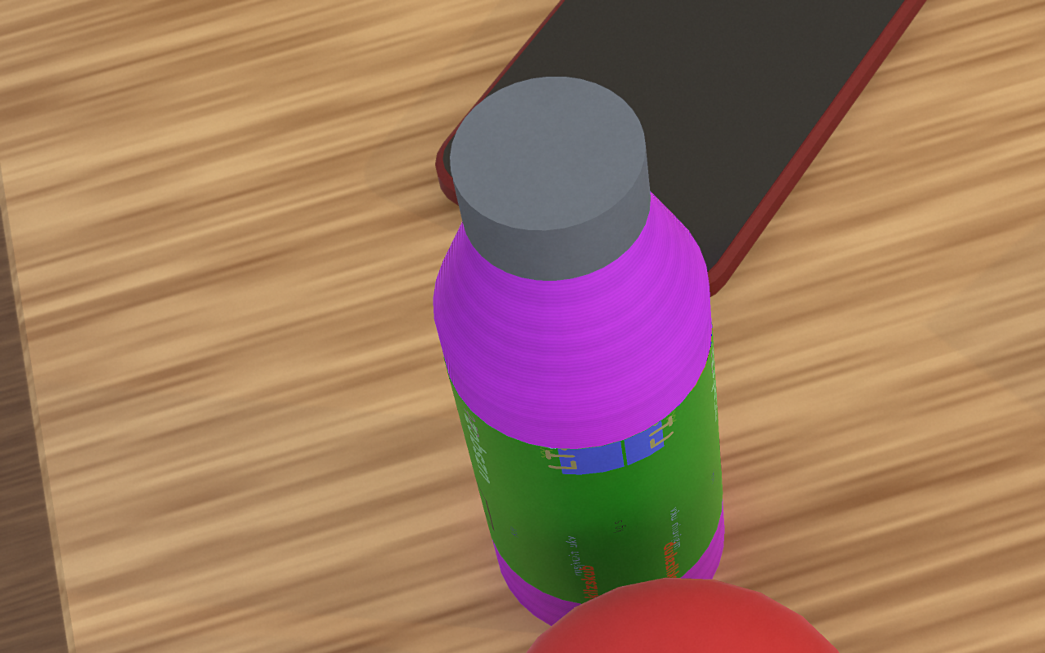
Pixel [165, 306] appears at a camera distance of 456 millimeters.
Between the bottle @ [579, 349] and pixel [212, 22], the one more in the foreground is the bottle @ [579, 349].
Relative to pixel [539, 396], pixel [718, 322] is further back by 110 millimeters.
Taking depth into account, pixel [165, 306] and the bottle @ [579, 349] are 161 millimeters apart.
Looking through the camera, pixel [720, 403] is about 426 millimeters away.
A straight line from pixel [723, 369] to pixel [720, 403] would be 9 millimeters long.
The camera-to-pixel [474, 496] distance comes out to 420 millimeters.
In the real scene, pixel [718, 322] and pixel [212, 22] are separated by 155 millimeters, point to point.
